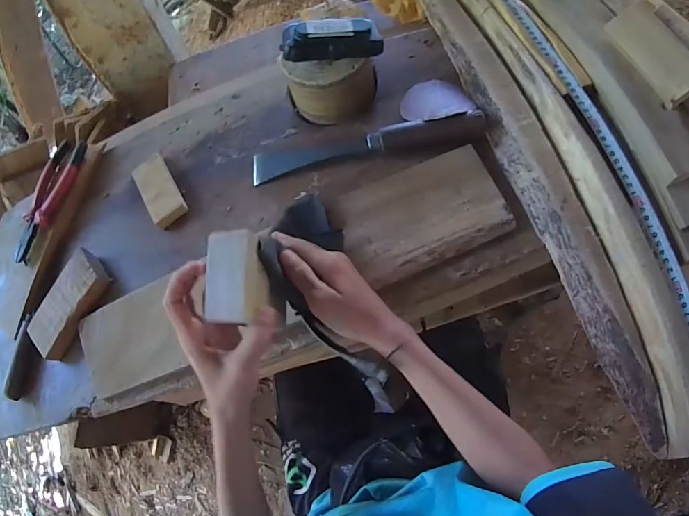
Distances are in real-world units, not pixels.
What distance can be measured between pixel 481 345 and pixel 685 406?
0.319m

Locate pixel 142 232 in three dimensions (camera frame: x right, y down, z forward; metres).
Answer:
(-0.246, -0.029, 0.480)

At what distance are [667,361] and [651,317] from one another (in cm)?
4.8

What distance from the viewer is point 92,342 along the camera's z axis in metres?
0.433

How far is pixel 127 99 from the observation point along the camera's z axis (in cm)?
75.1

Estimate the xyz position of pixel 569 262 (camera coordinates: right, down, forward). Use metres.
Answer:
(0.223, 0.006, 0.384)

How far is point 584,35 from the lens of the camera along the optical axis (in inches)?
16.09

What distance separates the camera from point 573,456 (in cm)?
97.9

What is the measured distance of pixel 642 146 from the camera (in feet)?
1.229

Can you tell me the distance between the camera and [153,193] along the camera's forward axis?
472 millimetres

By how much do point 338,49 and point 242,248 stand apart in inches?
9.65

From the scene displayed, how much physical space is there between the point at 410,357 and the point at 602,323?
19.7cm

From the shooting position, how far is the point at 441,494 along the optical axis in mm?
339

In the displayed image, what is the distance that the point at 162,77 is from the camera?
73.4cm

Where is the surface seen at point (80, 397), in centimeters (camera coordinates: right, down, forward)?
(-31.9, 16.9, 42.6)

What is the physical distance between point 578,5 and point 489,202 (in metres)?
0.302

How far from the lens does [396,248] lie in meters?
0.415
